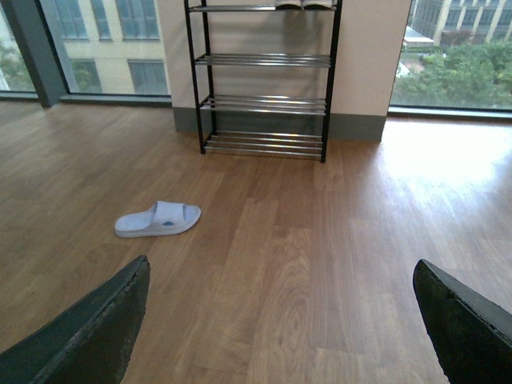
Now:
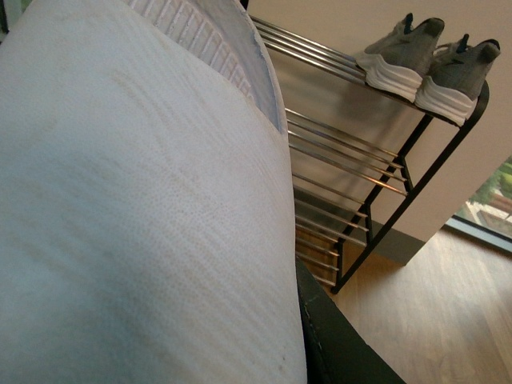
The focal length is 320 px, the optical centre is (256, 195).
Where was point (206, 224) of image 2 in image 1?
out of view
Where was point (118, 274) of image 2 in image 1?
out of view
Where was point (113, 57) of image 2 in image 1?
out of view
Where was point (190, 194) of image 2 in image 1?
out of view
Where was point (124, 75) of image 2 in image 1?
out of view
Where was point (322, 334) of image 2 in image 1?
on the gripper
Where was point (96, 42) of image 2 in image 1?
out of view
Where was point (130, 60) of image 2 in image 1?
out of view
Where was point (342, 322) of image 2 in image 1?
on the gripper
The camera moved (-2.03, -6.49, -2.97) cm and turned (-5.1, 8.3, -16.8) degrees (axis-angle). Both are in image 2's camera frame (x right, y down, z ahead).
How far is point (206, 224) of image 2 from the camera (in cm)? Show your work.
Same point in image 1: out of view, so can't triangulate
Estimated depth ≈ 6.2 cm
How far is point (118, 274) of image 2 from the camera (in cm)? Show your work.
Same point in image 1: out of view, so can't triangulate
Estimated depth ≈ 5.8 cm
